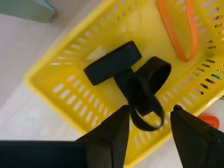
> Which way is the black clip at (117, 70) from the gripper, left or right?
Going by the photo, left.
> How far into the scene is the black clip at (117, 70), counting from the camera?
Looks like 5.9 inches.
